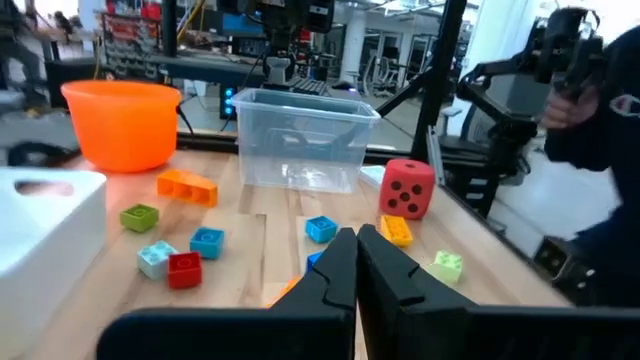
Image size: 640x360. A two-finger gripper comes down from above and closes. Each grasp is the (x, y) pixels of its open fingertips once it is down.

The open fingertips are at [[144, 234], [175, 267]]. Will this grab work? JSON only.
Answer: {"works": false, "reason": "finger_hits_object"}

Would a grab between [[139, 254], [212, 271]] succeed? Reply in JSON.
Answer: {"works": true}

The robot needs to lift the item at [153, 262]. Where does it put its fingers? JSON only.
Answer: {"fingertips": [[128, 265], [209, 269]]}

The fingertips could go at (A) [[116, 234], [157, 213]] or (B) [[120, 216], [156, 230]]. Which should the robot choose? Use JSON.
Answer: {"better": "B", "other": "blocked"}

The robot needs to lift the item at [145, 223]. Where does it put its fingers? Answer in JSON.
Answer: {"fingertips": [[115, 215], [162, 230]]}

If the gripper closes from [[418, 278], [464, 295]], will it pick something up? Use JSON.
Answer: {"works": false, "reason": "misses"}

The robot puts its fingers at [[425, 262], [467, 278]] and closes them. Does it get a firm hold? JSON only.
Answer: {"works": true}

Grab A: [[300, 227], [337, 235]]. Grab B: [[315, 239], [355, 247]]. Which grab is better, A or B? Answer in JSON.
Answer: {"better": "A", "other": "finger_hits_object"}

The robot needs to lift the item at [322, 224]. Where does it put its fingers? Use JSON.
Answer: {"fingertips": [[304, 238], [334, 228]]}

